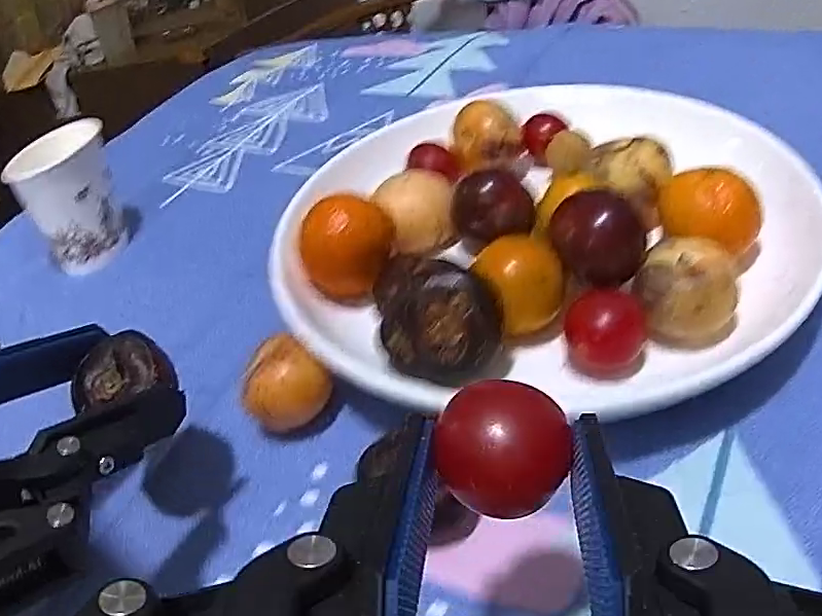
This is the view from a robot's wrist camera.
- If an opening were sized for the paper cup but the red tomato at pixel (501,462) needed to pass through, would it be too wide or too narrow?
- too wide
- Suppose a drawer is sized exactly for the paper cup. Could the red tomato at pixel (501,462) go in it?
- yes
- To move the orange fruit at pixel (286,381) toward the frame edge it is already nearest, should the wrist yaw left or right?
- right
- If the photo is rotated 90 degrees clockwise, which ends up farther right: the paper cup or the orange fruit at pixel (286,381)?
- the paper cup
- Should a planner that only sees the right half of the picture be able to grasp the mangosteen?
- no
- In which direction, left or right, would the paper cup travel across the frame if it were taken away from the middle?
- left
